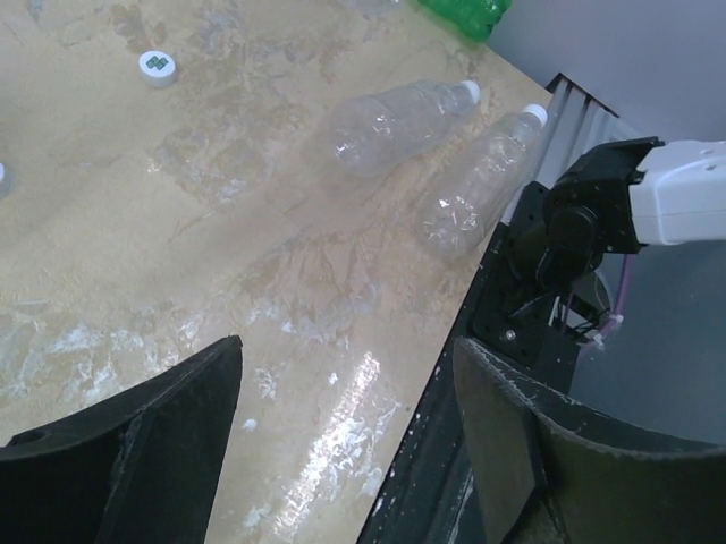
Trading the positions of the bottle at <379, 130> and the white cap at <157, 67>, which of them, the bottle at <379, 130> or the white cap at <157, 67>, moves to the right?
The white cap.
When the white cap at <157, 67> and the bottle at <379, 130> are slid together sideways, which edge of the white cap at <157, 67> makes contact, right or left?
Right.
